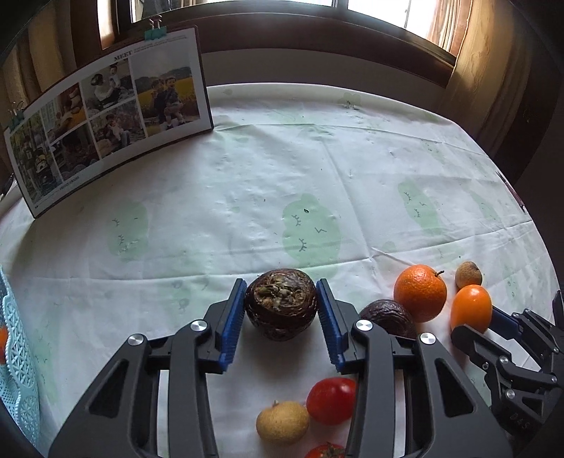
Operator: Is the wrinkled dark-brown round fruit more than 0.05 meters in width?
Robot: No
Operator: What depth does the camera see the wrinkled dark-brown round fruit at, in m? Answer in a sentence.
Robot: The wrinkled dark-brown round fruit sits about 0.102 meters away.
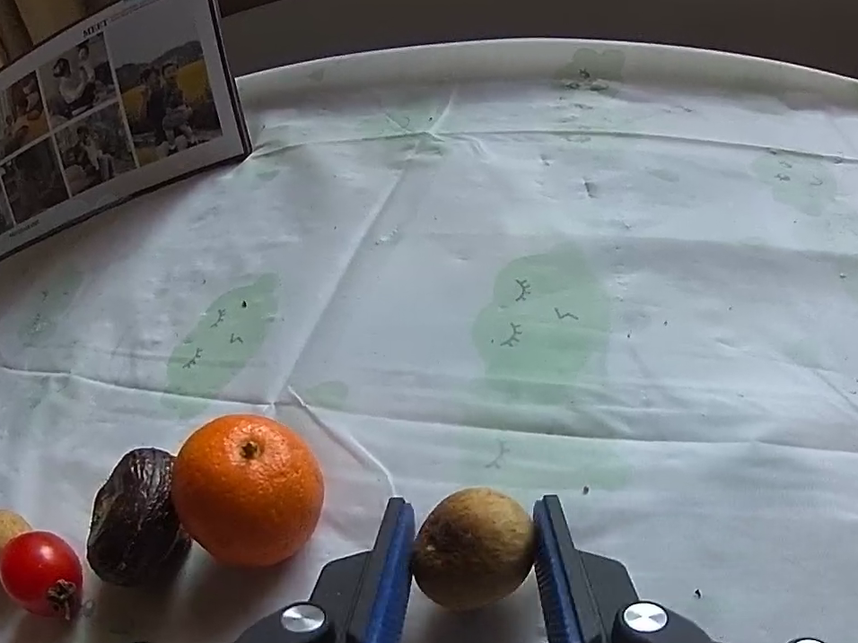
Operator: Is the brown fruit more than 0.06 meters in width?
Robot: No
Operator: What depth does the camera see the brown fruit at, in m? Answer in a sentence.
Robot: The brown fruit sits about 0.106 meters away.
